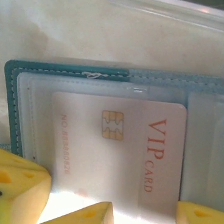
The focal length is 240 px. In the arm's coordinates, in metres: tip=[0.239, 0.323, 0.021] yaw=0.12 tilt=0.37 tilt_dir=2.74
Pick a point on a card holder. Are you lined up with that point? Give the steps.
Card holder: pixel (11, 95)
Going straight down, the gripper lands at: (148, 206)
Offset right in the image ≈ -0.064 m
Offset up in the image ≈ 0.042 m
Image right, in the arm's axes = (cos(yaw), sin(yaw)) = (cos(0.12), sin(0.12)) = (0.993, 0.120)
Image up, in the arm's axes = (-sin(yaw), cos(yaw)) = (-0.120, 0.993)
Move = offset right × image right + offset up × image up = -0.064 × (0.993, 0.120) + 0.042 × (-0.120, 0.993) = (-0.069, 0.034) m
Goal = tip + move = (0.239, 0.323) + (-0.069, 0.034) = (0.170, 0.357) m
Distance to move = √((-0.069)² + 0.034²) = 0.077 m
Lined up (within 0.02 m)? 0.077 ≥ 0.02, so no
